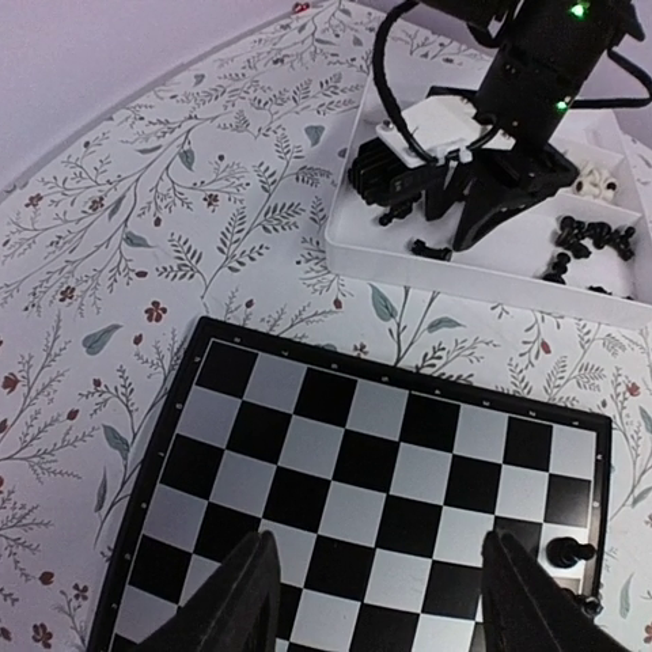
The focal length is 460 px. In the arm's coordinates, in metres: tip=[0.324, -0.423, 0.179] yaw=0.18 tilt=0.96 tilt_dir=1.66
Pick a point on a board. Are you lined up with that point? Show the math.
Board: at (378, 472)
Spot straight below the gripper: (345, 556)
Gap right in the picture ≈ 0.018 m
Gap up in the picture ≈ 0.049 m
Picture right, in the arm's axes = (cos(yaw), sin(yaw)) = (cos(0.18), sin(0.18)) = (0.984, 0.179)
Picture up, in the arm's axes = (-sin(yaw), cos(yaw)) = (-0.179, 0.984)
Move = gap right * picture right + gap up * picture up = 0.018 * (0.984, 0.179) + 0.049 * (-0.179, 0.984) = (0.009, 0.051) m
Target = tip + move = (0.324, -0.423) + (0.009, 0.051) = (0.333, -0.372) m
Length of the move = sqrt(0.009^2 + 0.051^2) = 0.052 m
Lined up (within 0.02 m)? 0.052 >= 0.02, so no
